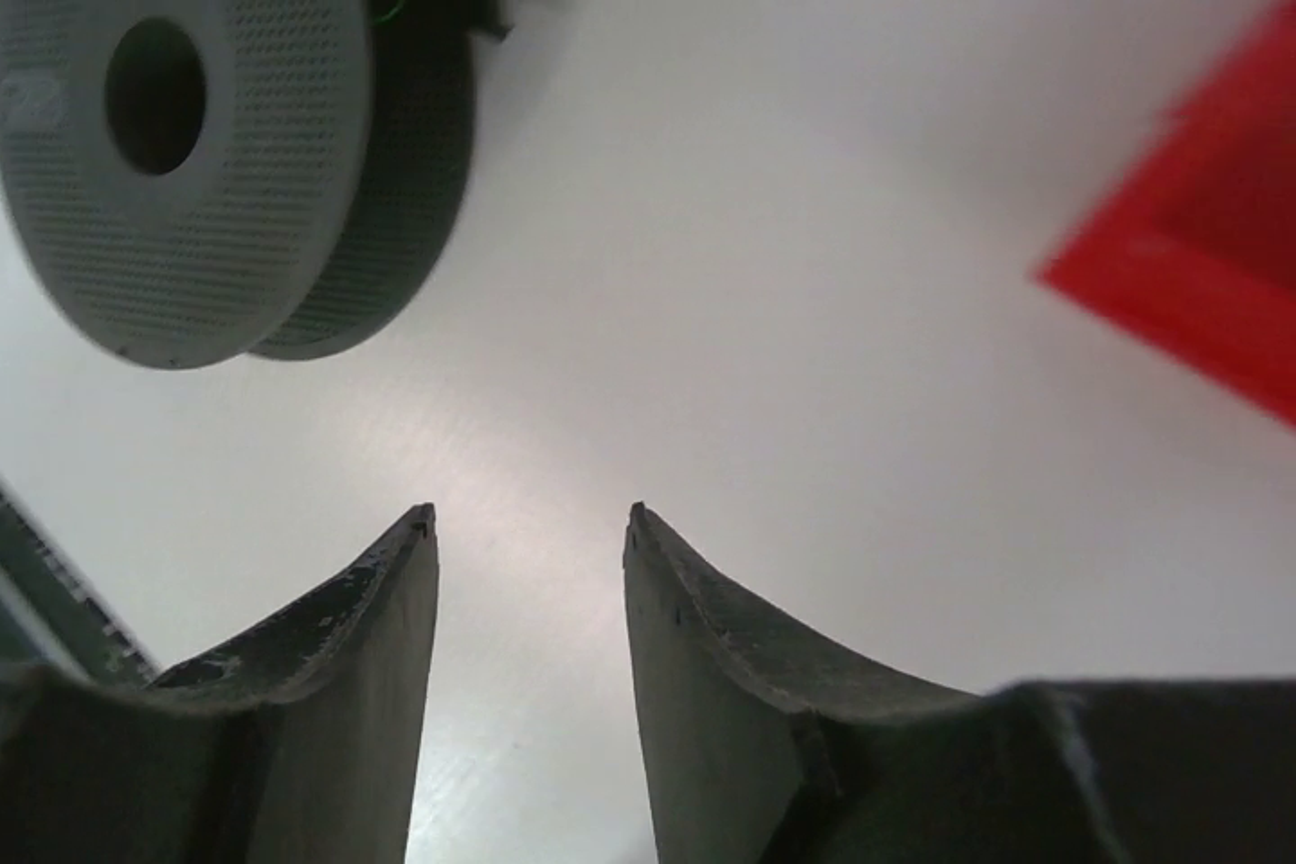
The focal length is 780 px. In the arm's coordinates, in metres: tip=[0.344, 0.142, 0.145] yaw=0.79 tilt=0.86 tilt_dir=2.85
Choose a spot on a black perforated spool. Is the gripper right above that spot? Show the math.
Black perforated spool: at (180, 107)
Where the gripper would land: (723, 424)
Gap right in the picture ~ -0.205 m
Gap up in the picture ~ 0.117 m
Picture right, in the arm's axes = (cos(yaw), sin(yaw)) = (cos(0.79), sin(0.79)) = (0.704, 0.710)
Picture up, in the arm's axes = (-sin(yaw), cos(yaw)) = (-0.710, 0.704)
Move = gap right * picture right + gap up * picture up = -0.205 * (0.704, 0.710) + 0.117 * (-0.710, 0.704) = (-0.227, -0.063) m
New position = tip + move = (0.344, 0.142) + (-0.227, -0.063) = (0.117, 0.079) m
Length of the move = sqrt((-0.227)**2 + (-0.063)**2) = 0.236 m
Lined up (within 0.02 m)? 0.236 >= 0.02, so no
